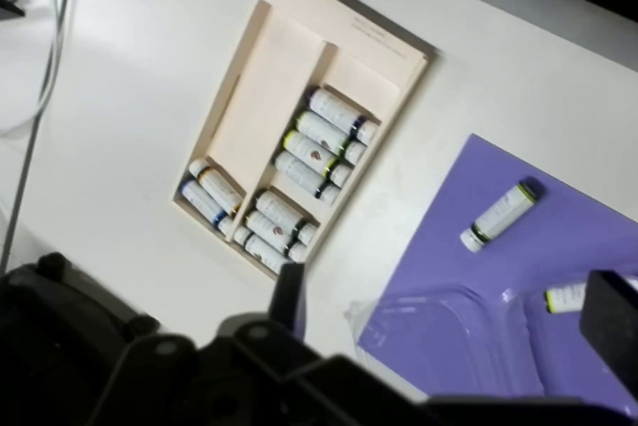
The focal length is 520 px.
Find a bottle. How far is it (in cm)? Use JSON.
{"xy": [500, 216], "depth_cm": 47.8}
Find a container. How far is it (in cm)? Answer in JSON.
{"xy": [557, 354], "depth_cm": 49.5}
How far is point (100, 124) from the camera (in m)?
0.656
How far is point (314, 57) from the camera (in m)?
0.536
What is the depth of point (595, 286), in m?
0.154
